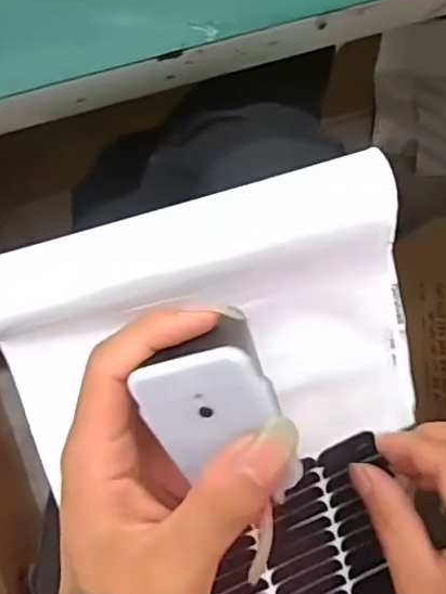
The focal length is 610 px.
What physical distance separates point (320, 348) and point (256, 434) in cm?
8.8

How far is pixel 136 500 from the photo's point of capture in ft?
0.72

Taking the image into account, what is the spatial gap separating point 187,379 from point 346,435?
134mm

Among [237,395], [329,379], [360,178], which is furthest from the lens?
[329,379]

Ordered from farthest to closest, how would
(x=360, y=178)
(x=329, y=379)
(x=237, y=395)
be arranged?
1. (x=329, y=379)
2. (x=360, y=178)
3. (x=237, y=395)

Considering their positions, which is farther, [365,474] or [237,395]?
[365,474]

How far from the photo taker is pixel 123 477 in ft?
0.71

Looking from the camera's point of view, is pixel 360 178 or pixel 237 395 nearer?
pixel 237 395

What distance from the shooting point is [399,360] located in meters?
0.30

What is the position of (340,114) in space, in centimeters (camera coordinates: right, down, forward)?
(18.6, -29.4, 96.6)

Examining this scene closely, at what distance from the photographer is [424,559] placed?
0.921ft

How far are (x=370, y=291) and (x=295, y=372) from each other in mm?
52

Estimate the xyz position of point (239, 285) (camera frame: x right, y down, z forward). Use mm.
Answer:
(6, -5, 253)

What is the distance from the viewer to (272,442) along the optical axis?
210mm

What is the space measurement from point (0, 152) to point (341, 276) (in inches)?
18.78

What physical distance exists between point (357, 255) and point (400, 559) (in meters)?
0.14

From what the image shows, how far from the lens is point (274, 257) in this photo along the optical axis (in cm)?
24.8

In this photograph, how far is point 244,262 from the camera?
0.803ft

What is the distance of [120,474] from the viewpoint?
0.22m

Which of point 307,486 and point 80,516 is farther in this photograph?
point 307,486

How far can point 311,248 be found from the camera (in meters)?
0.25

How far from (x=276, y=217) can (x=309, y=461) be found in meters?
0.13

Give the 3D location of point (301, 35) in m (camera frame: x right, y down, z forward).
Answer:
(0.034, -0.114, 0.260)
